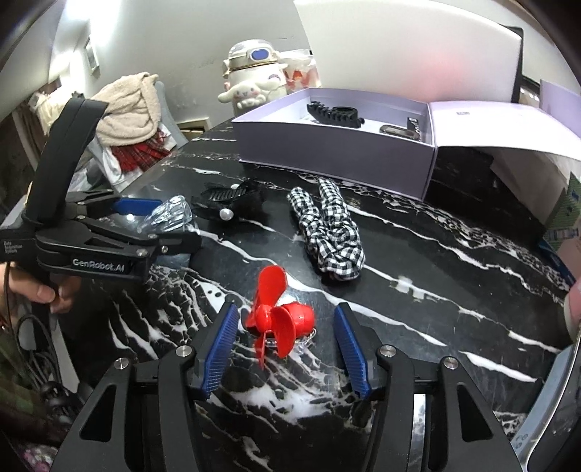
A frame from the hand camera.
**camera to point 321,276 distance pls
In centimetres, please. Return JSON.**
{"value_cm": 14.6}

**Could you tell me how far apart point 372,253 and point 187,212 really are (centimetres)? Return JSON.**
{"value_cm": 16.4}

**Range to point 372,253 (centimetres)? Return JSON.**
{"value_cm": 15.2}

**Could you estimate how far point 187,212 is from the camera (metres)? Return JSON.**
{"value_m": 0.193}

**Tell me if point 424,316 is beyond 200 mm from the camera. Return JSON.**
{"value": false}

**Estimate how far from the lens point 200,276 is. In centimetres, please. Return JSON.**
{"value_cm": 15.8}

